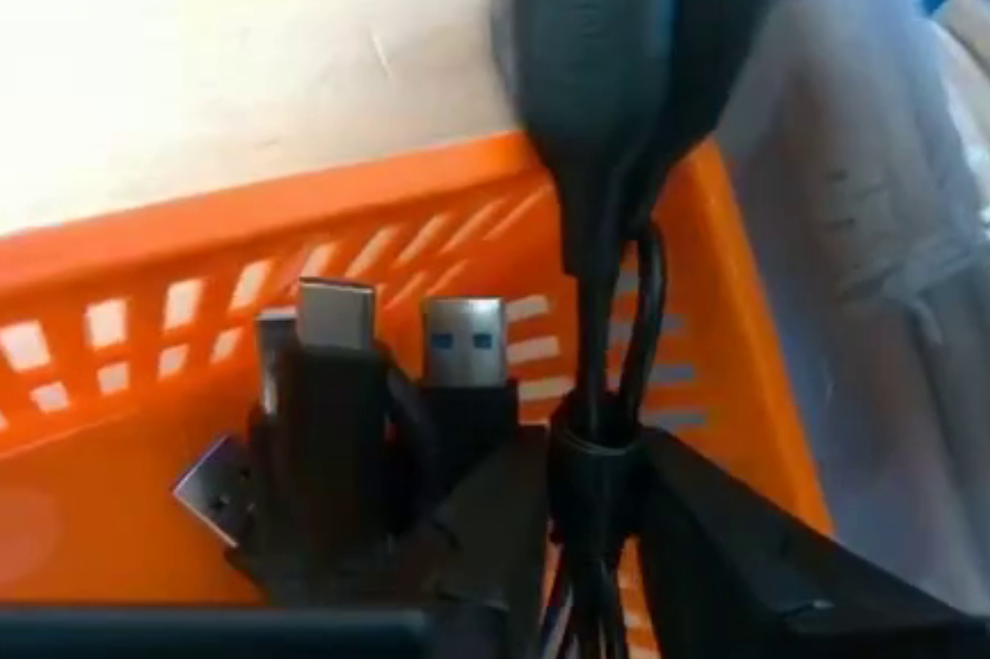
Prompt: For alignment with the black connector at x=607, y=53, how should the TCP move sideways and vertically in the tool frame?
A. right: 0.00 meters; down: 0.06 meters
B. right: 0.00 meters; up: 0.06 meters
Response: B. right: 0.00 meters; up: 0.06 meters

